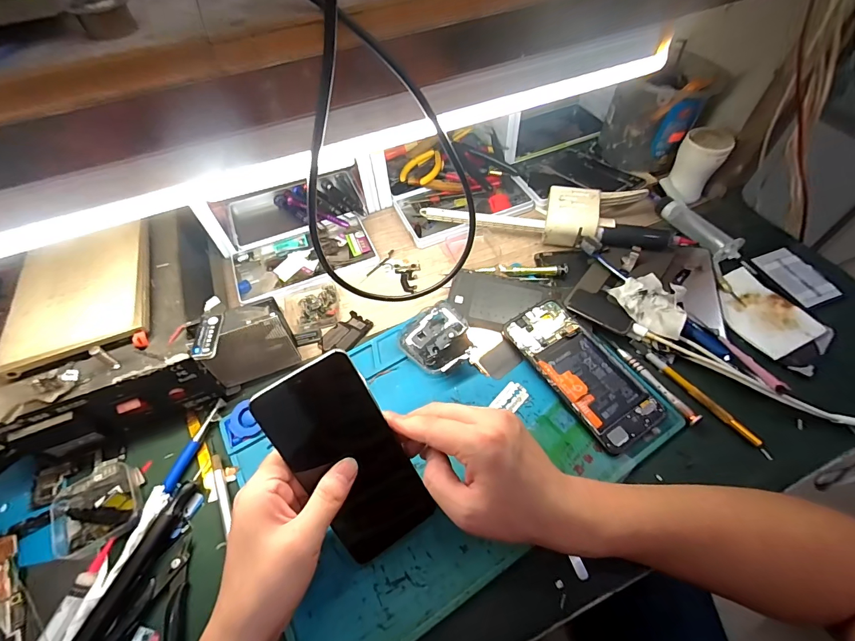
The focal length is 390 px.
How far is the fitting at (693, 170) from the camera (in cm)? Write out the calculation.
Opposite edges: (721, 128), (674, 199)
Real size across the line of sight ≈ 11.3 cm
Size in the image = √((721 - 674)² + (199 - 128)²) = 85 px
Depth = focal length × real size / size in the image = 390 × 11.3 / 85 = 51.8 cm
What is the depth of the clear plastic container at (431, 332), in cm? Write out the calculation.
Opposite edges: (408, 357), (459, 315)
Real size across the line of sight ≈ 7.0 cm
Size in the image = √((459 - 408)² + (357 - 315)²) = 66 px
Depth = focal length × real size / size in the image = 390 × 7.0 / 66 = 41.4 cm
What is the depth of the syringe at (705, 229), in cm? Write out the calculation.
Opposite edges: (656, 205), (740, 256)
Real size across the line of sight ≈ 12.4 cm
Size in the image = √((740 - 656)² + (256 - 205)²) = 98 px
Depth = focal length × real size / size in the image = 390 × 12.4 / 98 = 49.3 cm
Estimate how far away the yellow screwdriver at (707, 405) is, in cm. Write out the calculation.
Opposite edges: (644, 353), (771, 455)
Real size across the line of sight ≈ 15.6 cm
Size in the image = √((771 - 644)² + (455 - 353)²) = 163 px
Depth = focal length × real size / size in the image = 390 × 15.6 / 163 = 37.3 cm
